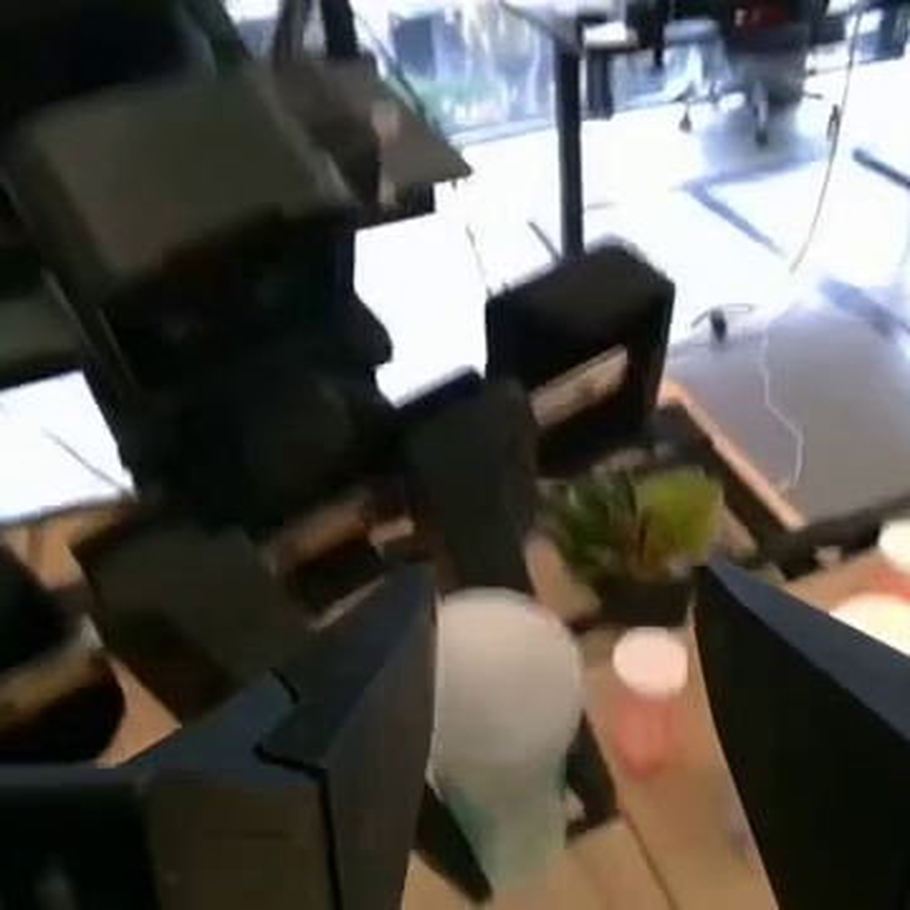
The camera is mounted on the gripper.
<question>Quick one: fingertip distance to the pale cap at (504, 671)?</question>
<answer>0.017 m</answer>
